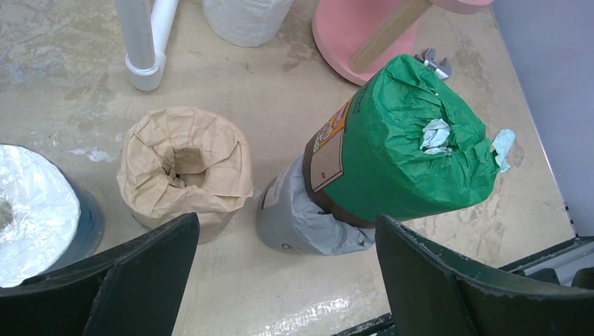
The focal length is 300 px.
Suppose a gust pushed the white roll @ <244, 20> rightward in the camera's view. Would that bring it nearer to the green roll @ <374, 175> side to side?
Yes.

When handing tools across in bottom-to-top image order, which of the green roll @ <374, 175> or the white roll @ <244, 20> passes over last?
The white roll.

A time-of-flight sensor at the camera times light round trips. Which gives the longer round trip: the white roll @ <244, 20> or the green roll @ <374, 175>?
The white roll.

Moving the green roll @ <374, 175> only sideways to close the gap with the white roll @ <244, 20>, does it go left or right?
Left.

